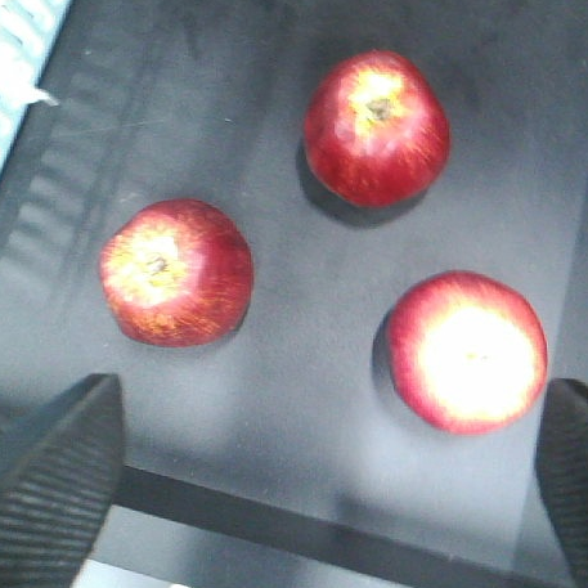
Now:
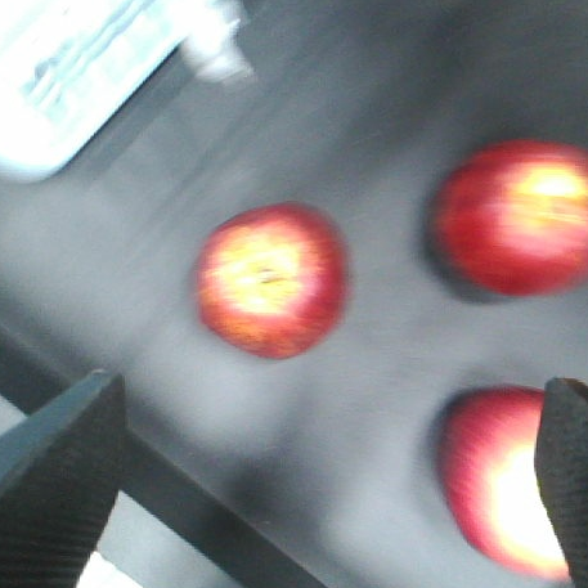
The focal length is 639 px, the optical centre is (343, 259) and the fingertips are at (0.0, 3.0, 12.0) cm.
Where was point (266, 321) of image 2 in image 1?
[168, 306]
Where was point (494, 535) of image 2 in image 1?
[441, 406]
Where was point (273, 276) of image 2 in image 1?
[158, 266]
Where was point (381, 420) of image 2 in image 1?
[333, 360]
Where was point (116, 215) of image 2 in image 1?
[29, 279]
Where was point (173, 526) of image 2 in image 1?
[184, 521]
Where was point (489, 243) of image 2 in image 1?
[349, 161]
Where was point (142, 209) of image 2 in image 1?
[50, 264]
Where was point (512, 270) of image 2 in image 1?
[380, 178]
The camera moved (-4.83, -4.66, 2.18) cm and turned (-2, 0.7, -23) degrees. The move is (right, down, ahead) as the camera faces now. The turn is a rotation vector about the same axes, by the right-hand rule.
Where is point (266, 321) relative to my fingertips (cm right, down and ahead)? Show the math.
Match in image 1: (168, 306)
Lens distortion: small
Without the rotation = (168, 306) rotated by (2, -0.7, 23) degrees = (160, 210)
Parallax in y = 210 − 321 = -111 px
Pixels from centre = 210 − 259 = -49 px
Depth = (focal length × move down − pixels from centre × move ahead) ÷ parallax = (639 × (-4.66) − (-49) × 2.18) ÷ (-111) = (-2977.74 − (-106.82)) ÷ (-111) = -2870.92 ÷ (-111) = 25.9 cm
Right of the camera = (x − centre x) × depth ÷ focal length = (266 − 343) × 25.9 ÷ 639 = -3.1 cm
Down from the camera = (y − centre y) × depth ÷ focal length = (321 − 259) × 25.9 ÷ 639 = 2.5 cm
Offset = (right, down, depth) − fingertips = (-3.1, 2.5, 25.9) − (0.0, 3.0, 12.0) = (-3.1, -0.5, 13.9) cm
Would the fingertips close on that exact spot? no
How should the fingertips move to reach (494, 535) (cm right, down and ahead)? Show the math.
Match in image 1: (441, 406)
Lens distortion: small
Without the rotation = (441, 406) rotated by (2, -0.7, 23) degrees = (372, 408)
Parallax in y = 408 − 535 = -127 px
Pixels from centre = 408 − 259 = 149 px
Depth = (focal length × move down − pixels from centre × move ahead) ÷ parallax = (639 × (-4.66) − 149 × 2.18) ÷ (-127) = (-2977.74 − 324.82) ÷ (-127) = -3302.56 ÷ (-127) = 26.0 cm
Right of the camera = (x − centre x) × depth ÷ focal length = (494 − 343) × 26.0 ÷ 639 = 6.1 cm
Down from the camera = (y − centre y) × depth ÷ focal length = (535 − 259) × 26.0 ÷ 639 = 11.2 cm
Offset = (right, down, depth) − fingertips = (6.1, 11.2, 26.0) − (0.0, 3.0, 12.0) = (6.1, 8.2, 14.0) cm
Would the fingertips close on that exact spot? no
